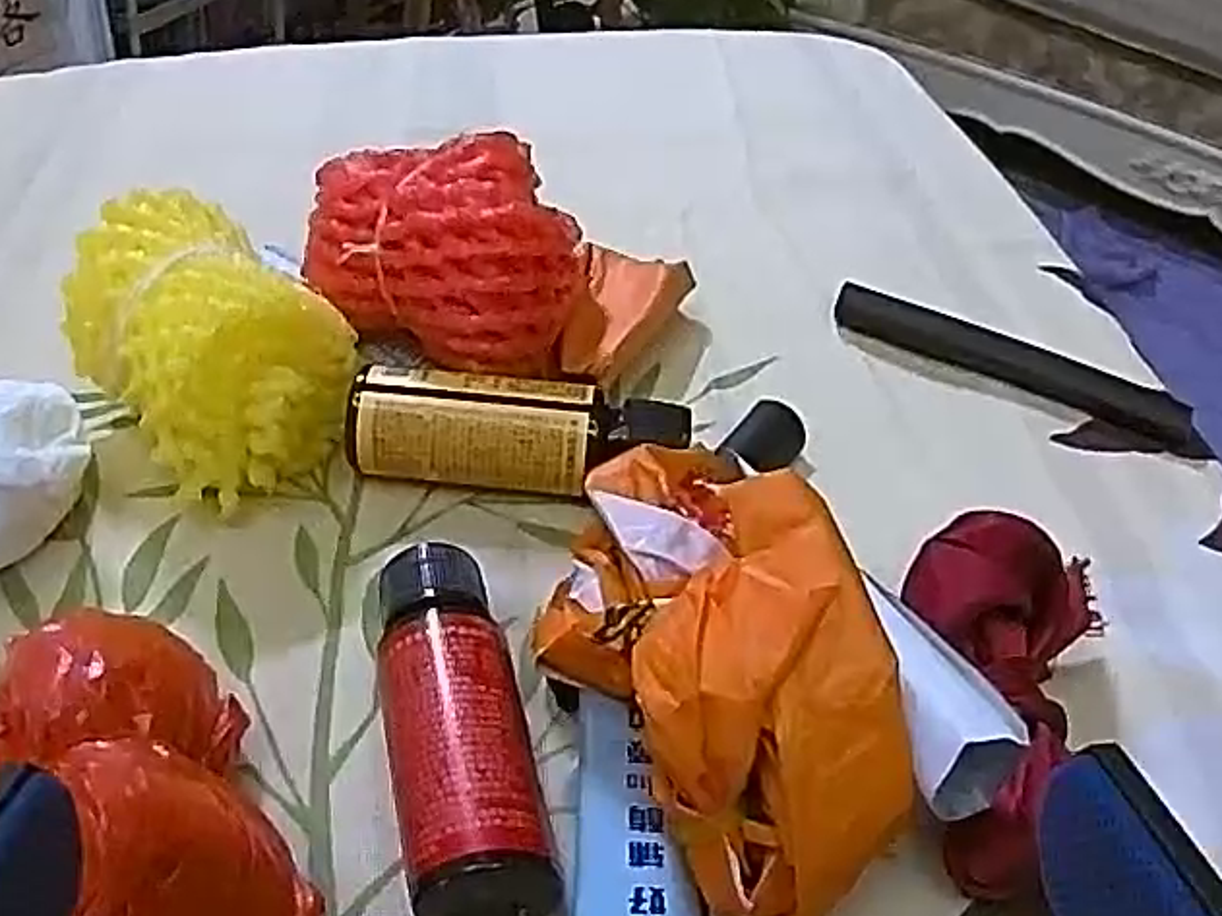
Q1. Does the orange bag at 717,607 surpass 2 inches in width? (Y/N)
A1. N

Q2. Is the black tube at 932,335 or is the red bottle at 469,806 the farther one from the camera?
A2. the black tube

